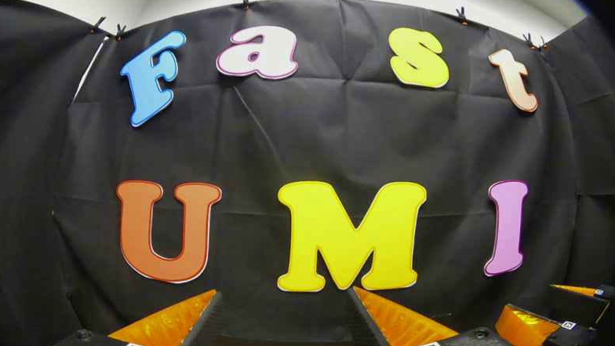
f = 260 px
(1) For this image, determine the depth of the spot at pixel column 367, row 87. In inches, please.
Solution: 21.5 inches.
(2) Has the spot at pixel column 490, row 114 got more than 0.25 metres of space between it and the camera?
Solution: Yep.
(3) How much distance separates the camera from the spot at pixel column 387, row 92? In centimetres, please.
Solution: 54.3 centimetres.
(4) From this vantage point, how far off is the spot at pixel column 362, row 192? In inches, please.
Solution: 20.4 inches.
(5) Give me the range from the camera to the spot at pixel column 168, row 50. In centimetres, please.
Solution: 58.0 centimetres.
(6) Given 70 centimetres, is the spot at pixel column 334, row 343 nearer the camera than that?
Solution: Yep.
